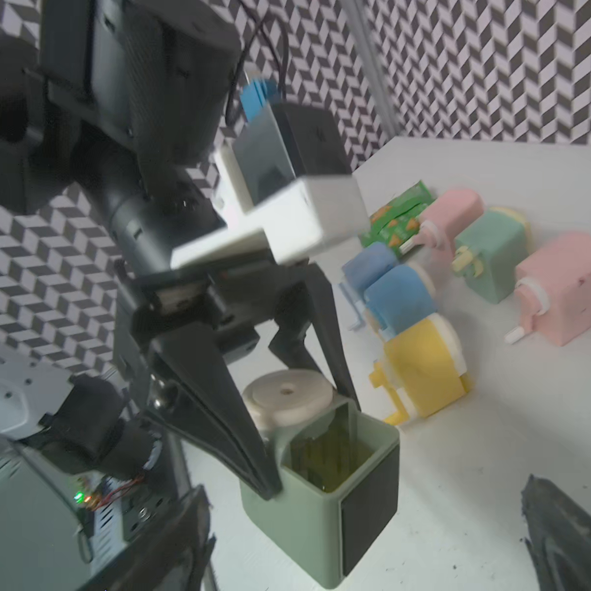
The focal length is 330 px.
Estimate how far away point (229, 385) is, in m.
0.14
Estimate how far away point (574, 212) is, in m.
0.42
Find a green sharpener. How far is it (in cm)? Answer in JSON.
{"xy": [337, 454], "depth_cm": 17.1}
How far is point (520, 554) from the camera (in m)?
0.23
